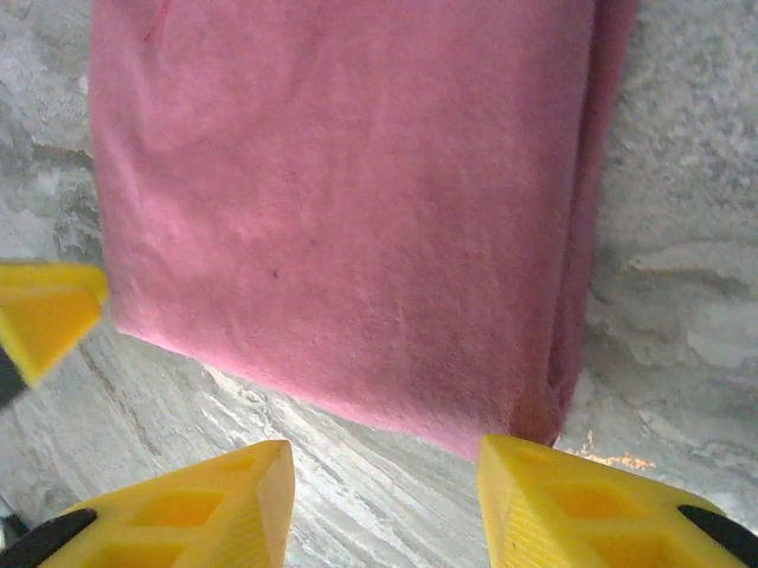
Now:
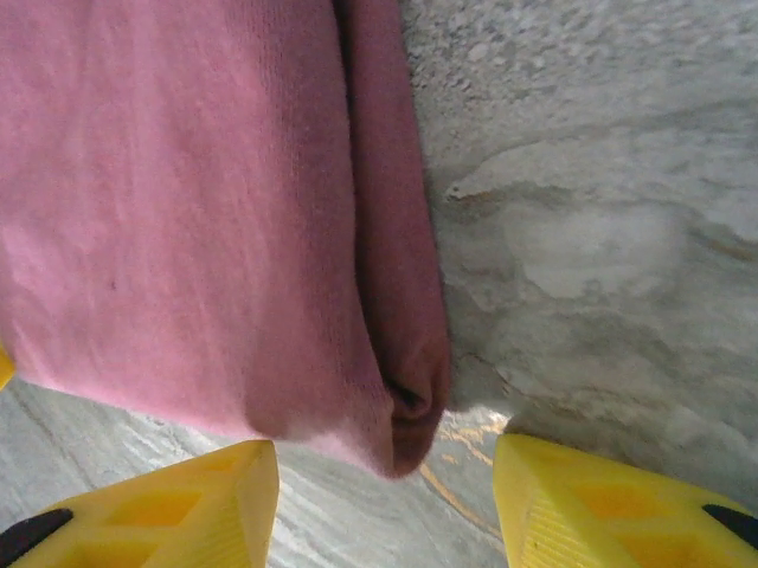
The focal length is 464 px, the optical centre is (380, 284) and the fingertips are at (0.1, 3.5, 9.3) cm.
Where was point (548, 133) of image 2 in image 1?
[739, 236]
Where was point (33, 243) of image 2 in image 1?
[182, 216]
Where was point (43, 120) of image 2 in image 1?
[230, 118]
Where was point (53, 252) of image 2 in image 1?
[203, 229]
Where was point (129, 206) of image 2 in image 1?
[322, 216]
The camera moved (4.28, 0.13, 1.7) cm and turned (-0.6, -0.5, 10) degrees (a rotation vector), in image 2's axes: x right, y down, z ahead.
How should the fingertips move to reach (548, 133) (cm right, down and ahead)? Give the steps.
In image 1: (739, 236)
Lens distortion: small
Corrected for the turn = (739, 236) rotated by (0.6, 0.5, -10) degrees = (732, 168)
Shift in x = 732 - 548 = 184 px
Pixels from centre = 732 - 380 = 352 px
Depth = (focal length * move right - pixels from centre * move ahead) / shift = (464 * 4.28 - 352 * 1.7) / 184 = (1985.92 - 598.4) / 184 = 1387.52 / 184 = 7.5 cm
Right of the camera = (x - centre x) * depth / focal length = (548 - 380) * 7.5 / 464 = 2.7 cm
Down from the camera = (y - centre y) * depth / focal length = (133 - 284) * 7.5 / 464 = -2.4 cm
From the fingertips = (right, down, depth) - fingertips = (2.7, -2.4, 7.5) - (0.1, 3.5, 9.3) = (2.6, -5.9, -1.8) cm
Would the fingertips close on that exact spot? no
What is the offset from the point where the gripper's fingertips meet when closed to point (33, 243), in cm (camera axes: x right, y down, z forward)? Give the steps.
In image 1: (182, 216)
Lens distortion: small
Corrected for the turn = (182, 216) rotated by (0.6, 0.5, -10) degrees = (177, 246)
Shift in x = 177 - 33 = 144 px
Pixels from centre = 177 - 380 = -203 px
Depth = (focal length * move right - pixels from centre * move ahead) / shift = (464 * 4.28 - (-203) * 1.7) / 144 = (1985.92 - (-345.1)) / 144 = 2331.02 / 144 = 16.2 cm
Right of the camera ≈ -12.3 cm
Down from the camera ≈ -1.5 cm
From the fingertips = (right, down, depth) - fingertips = (-12.3, -1.5, 16.2) - (0.1, 3.5, 9.3) = (-12.4, -5.0, 6.9) cm
Would the fingertips close on that exact spot? no
